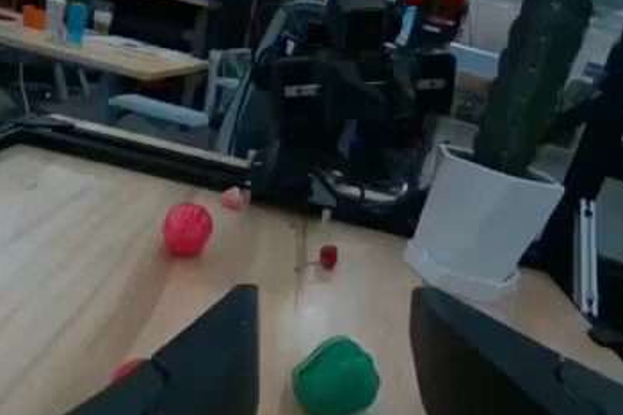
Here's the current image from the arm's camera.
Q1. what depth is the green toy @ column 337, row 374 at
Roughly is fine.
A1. 378 mm

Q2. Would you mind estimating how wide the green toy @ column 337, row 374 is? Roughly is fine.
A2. 57 mm

